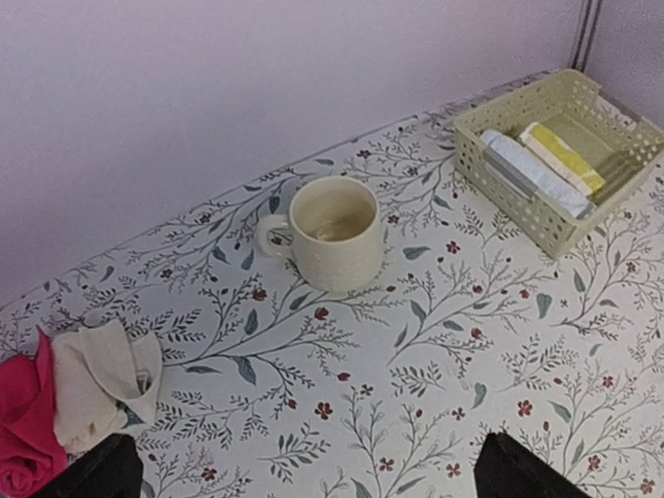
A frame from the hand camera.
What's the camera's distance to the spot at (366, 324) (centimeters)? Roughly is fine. I'd say 42 centimeters.
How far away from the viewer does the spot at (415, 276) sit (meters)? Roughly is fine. It's roughly 0.45 meters from the lens.
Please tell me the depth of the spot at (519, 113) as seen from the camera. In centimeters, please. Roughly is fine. About 55 centimeters.
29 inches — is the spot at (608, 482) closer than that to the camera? yep
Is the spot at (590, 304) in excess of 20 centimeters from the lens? yep
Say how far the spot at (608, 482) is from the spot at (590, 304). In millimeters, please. 199 millimeters
